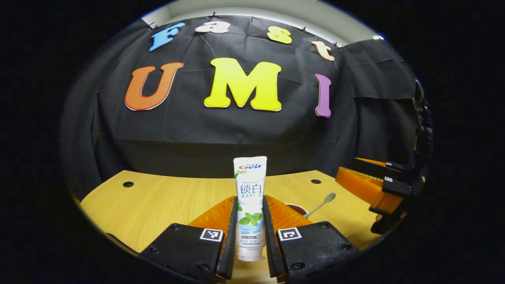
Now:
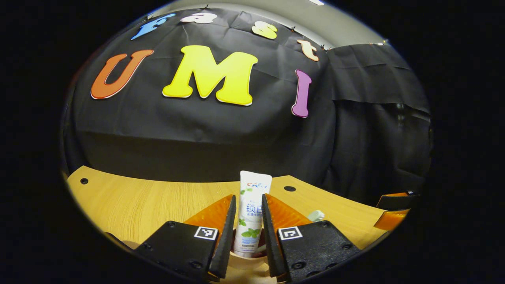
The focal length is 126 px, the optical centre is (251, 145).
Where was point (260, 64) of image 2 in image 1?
[283, 72]
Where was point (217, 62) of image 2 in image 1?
[246, 73]
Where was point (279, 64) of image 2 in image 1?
[299, 69]
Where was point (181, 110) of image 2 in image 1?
[222, 118]
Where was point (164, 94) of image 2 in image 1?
[206, 105]
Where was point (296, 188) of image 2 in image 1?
[321, 181]
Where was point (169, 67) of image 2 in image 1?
[204, 80]
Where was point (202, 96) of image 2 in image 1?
[239, 105]
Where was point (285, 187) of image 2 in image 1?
[311, 180]
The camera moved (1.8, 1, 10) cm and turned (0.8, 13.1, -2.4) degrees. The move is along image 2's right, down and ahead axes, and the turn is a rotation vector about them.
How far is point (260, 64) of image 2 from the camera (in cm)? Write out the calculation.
In image 1: (283, 72)
Lens distortion: too large to triangulate
Depth: about 52.2 cm
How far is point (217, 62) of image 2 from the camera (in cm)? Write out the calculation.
In image 1: (246, 73)
Lens distortion: too large to triangulate
Depth: about 42.1 cm
